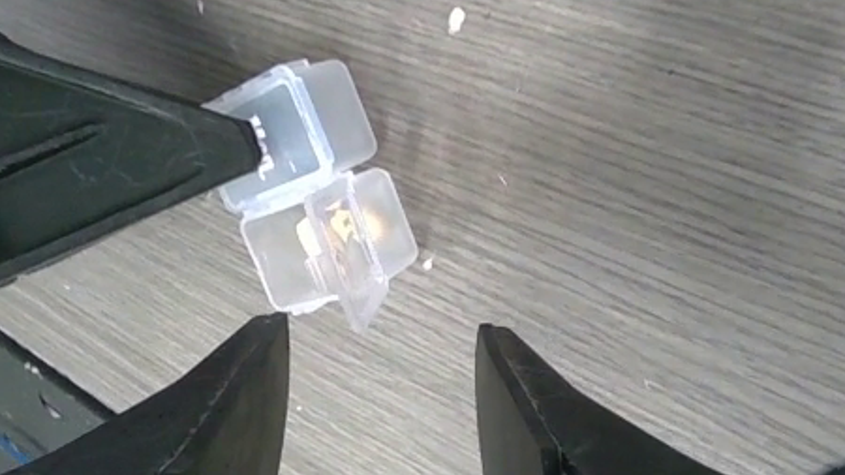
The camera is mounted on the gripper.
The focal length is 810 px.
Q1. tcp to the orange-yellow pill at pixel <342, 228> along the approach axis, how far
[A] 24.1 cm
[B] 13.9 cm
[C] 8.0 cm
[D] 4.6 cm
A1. [D]

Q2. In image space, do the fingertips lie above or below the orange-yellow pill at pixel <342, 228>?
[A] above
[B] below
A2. [B]

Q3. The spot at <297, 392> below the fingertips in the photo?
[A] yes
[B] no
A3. [A]

